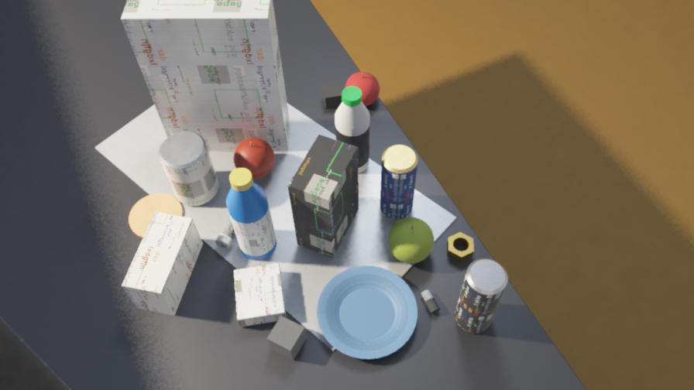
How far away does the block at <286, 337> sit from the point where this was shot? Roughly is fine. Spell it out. Thirty-five inches.
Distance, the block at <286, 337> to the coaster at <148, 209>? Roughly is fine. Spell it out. Thirteen inches.
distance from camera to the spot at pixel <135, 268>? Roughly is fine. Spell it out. Thirty-six inches.
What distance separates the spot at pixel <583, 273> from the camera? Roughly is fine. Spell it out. Seventy-three inches.
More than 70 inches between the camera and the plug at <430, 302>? No.
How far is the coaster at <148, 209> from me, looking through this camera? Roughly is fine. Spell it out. Forty-one inches.
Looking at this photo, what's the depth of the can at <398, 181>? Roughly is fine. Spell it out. Thirty-seven inches.
